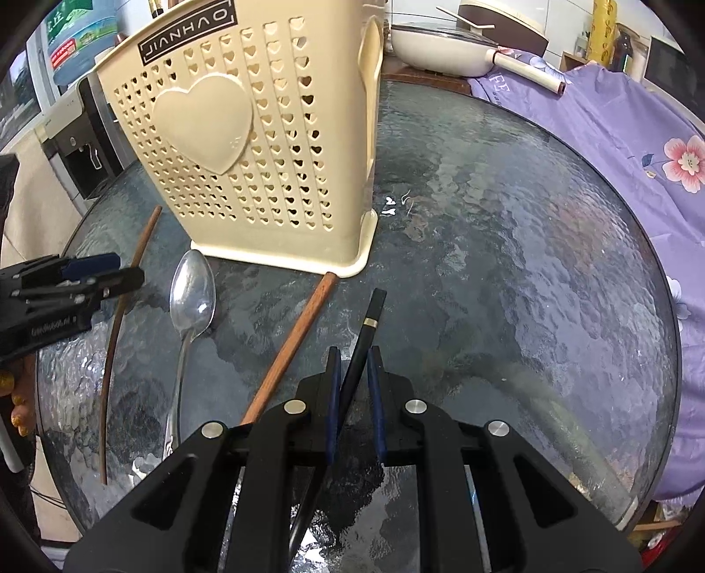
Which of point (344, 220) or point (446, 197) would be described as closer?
point (344, 220)

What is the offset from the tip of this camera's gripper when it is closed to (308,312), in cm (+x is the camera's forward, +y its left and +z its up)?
(1.2, 2.4, 2.2)

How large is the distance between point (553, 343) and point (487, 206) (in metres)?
0.122

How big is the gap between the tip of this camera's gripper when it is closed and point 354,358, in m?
0.003

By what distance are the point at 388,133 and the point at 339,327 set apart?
0.245 meters

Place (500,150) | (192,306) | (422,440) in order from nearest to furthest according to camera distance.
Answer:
(422,440)
(192,306)
(500,150)

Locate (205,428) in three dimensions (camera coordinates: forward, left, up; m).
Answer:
(0.063, 0.043, -0.042)

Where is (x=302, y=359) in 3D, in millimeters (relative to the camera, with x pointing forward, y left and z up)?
(134, 26, -39)

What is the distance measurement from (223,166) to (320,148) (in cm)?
4.9

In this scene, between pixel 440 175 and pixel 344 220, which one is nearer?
pixel 344 220

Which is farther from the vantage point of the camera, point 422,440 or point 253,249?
point 253,249

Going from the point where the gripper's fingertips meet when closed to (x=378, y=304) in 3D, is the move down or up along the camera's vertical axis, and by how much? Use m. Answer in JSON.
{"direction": "up", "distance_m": 0.025}

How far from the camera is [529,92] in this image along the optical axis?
0.399 m

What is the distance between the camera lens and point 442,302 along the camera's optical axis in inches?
5.93

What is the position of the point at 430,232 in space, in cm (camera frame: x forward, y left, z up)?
(18.2, -5.5, 3.7)

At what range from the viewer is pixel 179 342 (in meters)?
0.140

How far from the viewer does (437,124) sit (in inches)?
11.77

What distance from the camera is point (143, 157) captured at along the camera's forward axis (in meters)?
0.107

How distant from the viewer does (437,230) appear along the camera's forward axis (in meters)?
0.183

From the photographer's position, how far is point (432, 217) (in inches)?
7.53

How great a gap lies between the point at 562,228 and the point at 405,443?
0.763 ft

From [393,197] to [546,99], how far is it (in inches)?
21.73

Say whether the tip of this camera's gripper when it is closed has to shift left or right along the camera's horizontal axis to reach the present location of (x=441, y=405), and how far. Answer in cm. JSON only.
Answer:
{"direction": "right", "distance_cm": 4.2}

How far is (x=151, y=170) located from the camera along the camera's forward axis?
0.379 feet

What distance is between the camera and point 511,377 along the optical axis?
12.2 cm

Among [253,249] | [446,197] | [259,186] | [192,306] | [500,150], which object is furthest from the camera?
[500,150]

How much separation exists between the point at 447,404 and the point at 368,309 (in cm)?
6.7
